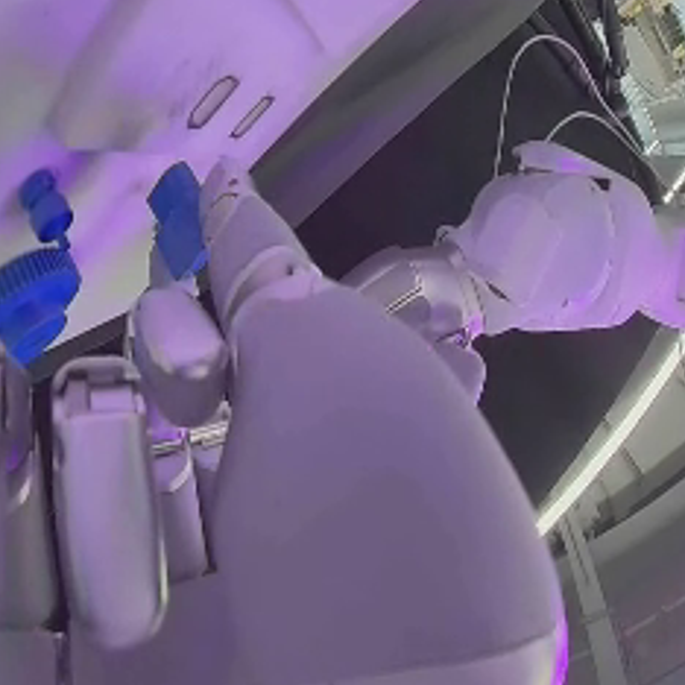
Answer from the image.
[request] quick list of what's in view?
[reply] robot hand, robot arm, blue plastic parts, pale surface, white cable
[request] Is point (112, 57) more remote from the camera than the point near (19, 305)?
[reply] Nope
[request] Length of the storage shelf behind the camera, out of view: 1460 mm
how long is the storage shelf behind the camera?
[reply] The storage shelf is 1460 mm long.
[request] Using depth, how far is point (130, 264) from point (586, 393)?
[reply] 56.4 inches
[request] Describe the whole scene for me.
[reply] A robot hand with jointed fingers fills the foreground, with blue plastic parts near its fingertips by a pale surface. Another robot arm or hand, with a thin white cable, is behind it on the right. Everything has a strong purple tint.
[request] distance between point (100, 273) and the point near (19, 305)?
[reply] 3.4 inches
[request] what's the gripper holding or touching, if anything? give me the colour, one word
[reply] Blue
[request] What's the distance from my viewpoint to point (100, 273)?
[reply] 8.0 inches
